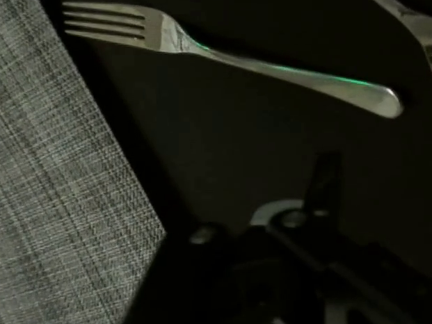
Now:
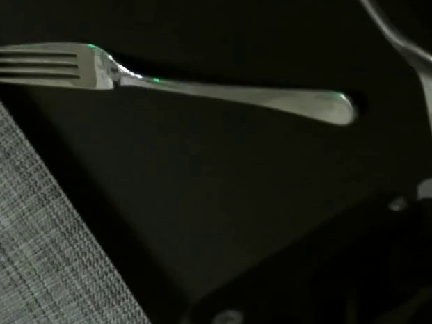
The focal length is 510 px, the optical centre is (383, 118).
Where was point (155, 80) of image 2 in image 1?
[217, 52]
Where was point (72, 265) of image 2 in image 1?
[116, 206]
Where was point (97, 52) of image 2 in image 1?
[165, 18]
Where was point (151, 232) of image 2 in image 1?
[191, 186]
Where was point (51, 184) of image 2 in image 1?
[105, 131]
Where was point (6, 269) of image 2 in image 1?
[52, 201]
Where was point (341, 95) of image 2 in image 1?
[389, 90]
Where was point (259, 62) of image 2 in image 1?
[317, 49]
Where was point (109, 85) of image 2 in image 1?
[172, 50]
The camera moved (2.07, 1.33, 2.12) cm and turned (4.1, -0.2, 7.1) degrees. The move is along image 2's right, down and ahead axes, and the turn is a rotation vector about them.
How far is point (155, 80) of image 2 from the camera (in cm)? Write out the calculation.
In image 1: (217, 52)
Lens distortion: small
Corrected for the turn = (217, 52) rotated by (-4.1, 0.2, -7.1) degrees = (215, 110)
Disparity in x = 215 - 155 = 60 px
Pixels from centre = 215 - 383 = -168 px
Depth = (focal length × move right - pixels from centre × move ahead) / disparity = (510 × 2.07 - (-168) × 2.12) / 60 = (1055.7 - (-356.16)) / 60 = 1411.86 / 60 = 23.5 cm
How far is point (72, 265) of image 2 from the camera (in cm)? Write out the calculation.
In image 1: (116, 206)
Lens distortion: small
Corrected for the turn = (116, 206) rotated by (-4.1, 0.2, -7.1) degrees = (129, 277)
Disparity in x = 129 - 72 = 57 px
Pixels from centre = 129 - 383 = -254 px
Depth = (focal length × move right - pixels from centre × move ahead) / disparity = (510 × 2.07 - (-254) × 2.12) / 57 = (1055.7 - (-538.48)) / 57 = 1594.18 / 57 = 28.0 cm
